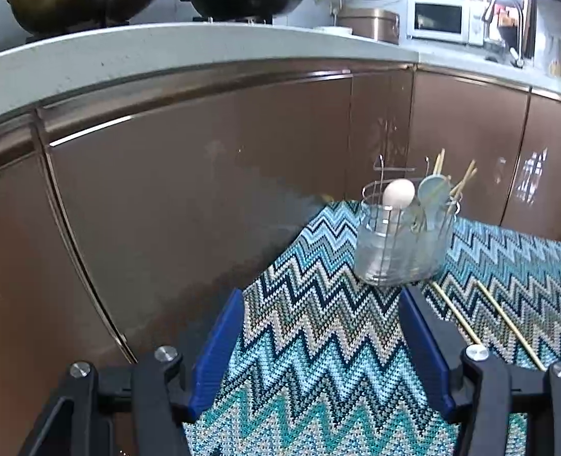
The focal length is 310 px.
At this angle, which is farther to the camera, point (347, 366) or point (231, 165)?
point (231, 165)

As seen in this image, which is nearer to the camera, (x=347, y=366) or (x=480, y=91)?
(x=347, y=366)

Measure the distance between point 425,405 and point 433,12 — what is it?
1.712 meters

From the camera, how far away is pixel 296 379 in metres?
0.308

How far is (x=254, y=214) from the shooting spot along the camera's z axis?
1.453 feet

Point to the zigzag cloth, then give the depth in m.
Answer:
(326, 401), 0.282 m

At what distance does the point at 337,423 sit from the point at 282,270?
0.248 m

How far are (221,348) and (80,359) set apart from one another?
0.862 feet

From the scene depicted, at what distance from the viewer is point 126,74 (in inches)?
8.60

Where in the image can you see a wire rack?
(403, 244)

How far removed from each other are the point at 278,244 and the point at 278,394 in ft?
0.896

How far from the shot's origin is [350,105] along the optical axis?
60.2cm

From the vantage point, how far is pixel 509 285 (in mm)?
390

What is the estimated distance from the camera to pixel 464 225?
543 millimetres

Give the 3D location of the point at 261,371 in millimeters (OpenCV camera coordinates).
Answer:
(-24, 157, 317)

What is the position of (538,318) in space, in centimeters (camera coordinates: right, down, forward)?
(36.2, 13.9, 31.9)

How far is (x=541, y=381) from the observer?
58 mm

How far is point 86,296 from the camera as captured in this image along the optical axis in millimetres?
251

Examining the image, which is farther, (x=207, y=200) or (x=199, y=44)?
(x=207, y=200)

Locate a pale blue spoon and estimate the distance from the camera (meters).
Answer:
(432, 193), 0.388 meters

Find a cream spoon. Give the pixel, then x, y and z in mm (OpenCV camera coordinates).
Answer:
[398, 193], at (154, -44, 388)
